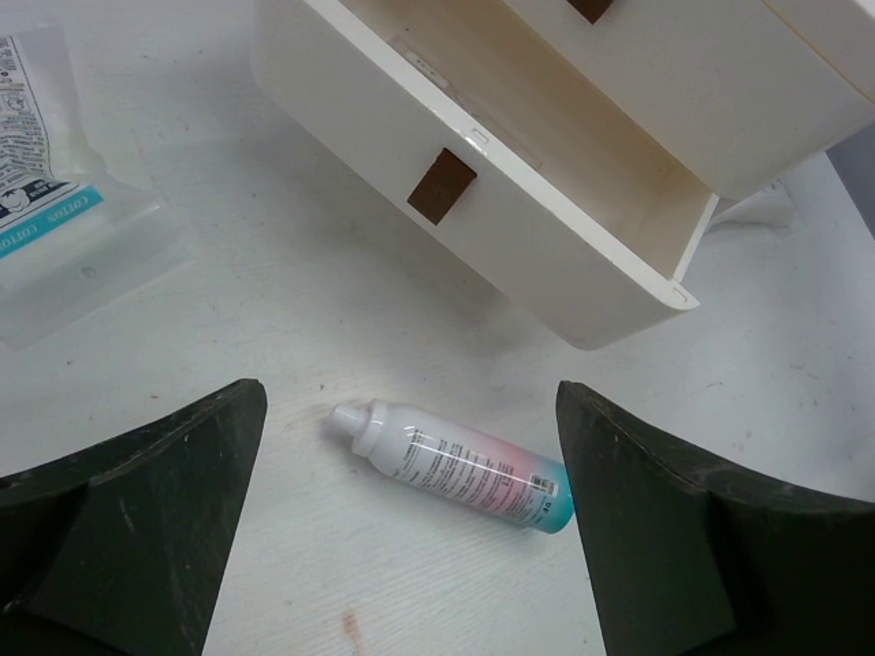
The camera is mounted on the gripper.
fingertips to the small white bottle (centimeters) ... 17.4
